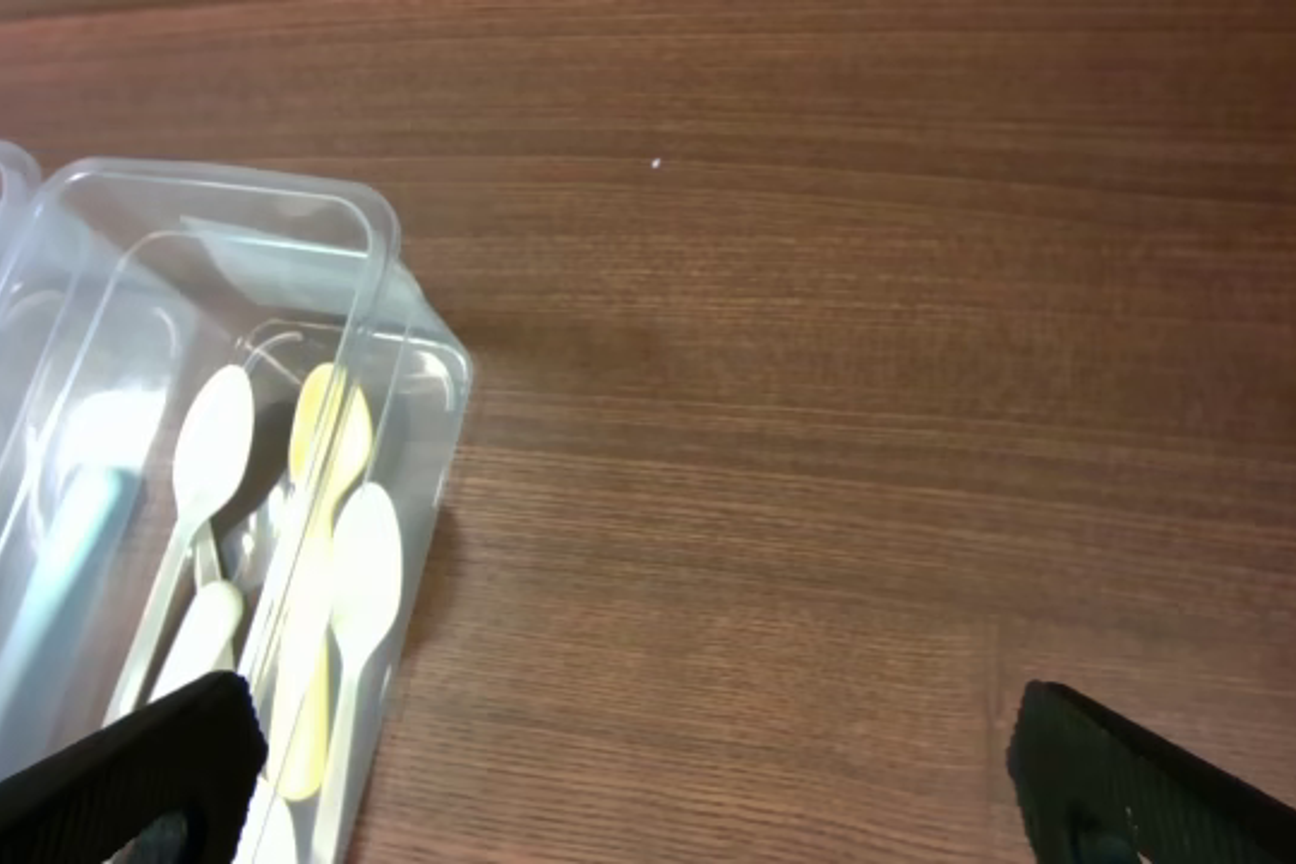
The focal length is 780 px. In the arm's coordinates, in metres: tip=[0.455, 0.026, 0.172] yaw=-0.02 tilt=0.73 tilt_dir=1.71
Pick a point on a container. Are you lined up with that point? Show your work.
Container: pixel (169, 272)
Spot straight below the gripper: (706, 684)
Error right in the picture ~ -0.201 m
Error up in the picture ~ 0.148 m
Picture right, in the arm's axes = (cos(yaw), sin(yaw)) = (cos(-0.02), sin(-0.02)) = (1.000, -0.020)
Picture up, in the arm's axes = (-sin(yaw), cos(yaw)) = (0.020, 1.000)
Move = error right * picture right + error up * picture up = -0.201 * (1.000, -0.020) + 0.148 * (0.020, 1.000) = (-0.198, 0.152) m
Goal = tip + move = (0.455, 0.026) + (-0.198, 0.152) = (0.257, 0.178) m
Distance to move = sqrt((-0.198)**2 + 0.152**2) = 0.250 m
Lined up (within 0.02 m)? 0.250 >= 0.02, so no
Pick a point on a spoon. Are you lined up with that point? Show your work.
Spoon: pixel (222, 411)
Spot straight below the gripper: (706, 684)
Error right in the picture ~ -0.188 m
Error up in the picture ~ 0.099 m
Picture right, in the arm's axes = (cos(yaw), sin(yaw)) = (cos(-0.02), sin(-0.02)) = (1.000, -0.020)
Picture up, in the arm's axes = (-sin(yaw), cos(yaw)) = (0.020, 1.000)
Move = error right * picture right + error up * picture up = -0.188 * (1.000, -0.020) + 0.099 * (0.020, 1.000) = (-0.186, 0.103) m
Goal = tip + move = (0.455, 0.026) + (-0.186, 0.103) = (0.269, 0.129) m
Distance to move = sqrt((-0.186)**2 + 0.103**2) = 0.213 m
Lined up (within 0.02 m)? 0.213 >= 0.02, so no
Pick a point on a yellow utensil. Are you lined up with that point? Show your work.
Yellow utensil: pixel (301, 692)
Spot straight below the gripper: (706, 684)
Error right in the picture ~ -0.143 m
Error up in the picture ~ -0.005 m
Picture right, in the arm's axes = (cos(yaw), sin(yaw)) = (cos(-0.02), sin(-0.02)) = (1.000, -0.020)
Picture up, in the arm's axes = (-sin(yaw), cos(yaw)) = (0.020, 1.000)
Move = error right * picture right + error up * picture up = -0.143 * (1.000, -0.020) + (-0.005) * (0.020, 1.000) = (-0.143, -0.002) m
Goal = tip + move = (0.455, 0.026) + (-0.143, -0.002) = (0.312, 0.024) m
Distance to move = sqrt((-0.143)**2 + (-0.002)**2) = 0.143 m
Lined up (within 0.02 m)? 0.143 >= 0.02, so no
